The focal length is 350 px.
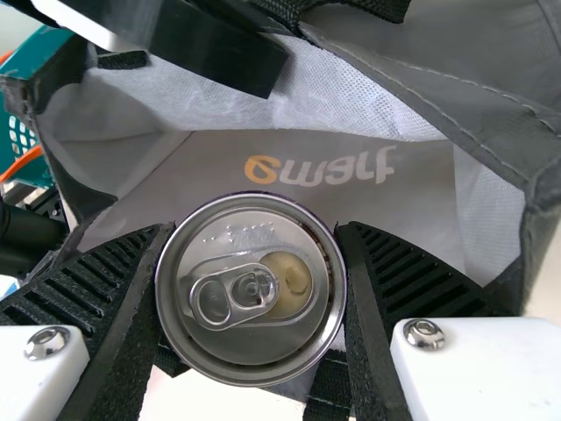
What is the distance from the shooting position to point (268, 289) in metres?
0.094

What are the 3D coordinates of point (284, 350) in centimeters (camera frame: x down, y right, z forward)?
(3.9, 0.1, 9.6)

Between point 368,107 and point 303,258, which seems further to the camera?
point 368,107

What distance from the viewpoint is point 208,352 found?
0.314ft

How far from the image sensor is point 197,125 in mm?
205

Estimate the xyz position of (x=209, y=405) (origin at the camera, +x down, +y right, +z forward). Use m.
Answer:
(0.203, -0.074, 0.354)

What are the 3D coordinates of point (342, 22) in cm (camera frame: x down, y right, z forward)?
(-7.6, 2.5, 13.9)

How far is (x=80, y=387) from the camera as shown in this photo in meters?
0.061

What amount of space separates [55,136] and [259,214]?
0.137 m

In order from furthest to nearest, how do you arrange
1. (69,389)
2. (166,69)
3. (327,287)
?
(166,69)
(327,287)
(69,389)

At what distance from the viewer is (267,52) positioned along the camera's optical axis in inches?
5.63

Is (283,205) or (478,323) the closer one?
(478,323)

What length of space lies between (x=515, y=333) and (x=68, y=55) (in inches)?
8.03

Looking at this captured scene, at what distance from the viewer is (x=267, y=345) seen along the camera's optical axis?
0.315 feet

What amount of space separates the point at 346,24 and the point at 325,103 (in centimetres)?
3.2

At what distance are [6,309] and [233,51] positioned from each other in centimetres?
11.3

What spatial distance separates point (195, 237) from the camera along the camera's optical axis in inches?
3.90

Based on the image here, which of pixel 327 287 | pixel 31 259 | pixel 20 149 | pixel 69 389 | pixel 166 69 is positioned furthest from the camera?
pixel 20 149

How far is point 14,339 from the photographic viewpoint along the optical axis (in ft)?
0.208

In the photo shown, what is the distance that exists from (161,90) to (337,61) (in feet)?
0.303

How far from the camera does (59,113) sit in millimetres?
172

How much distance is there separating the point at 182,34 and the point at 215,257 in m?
0.087
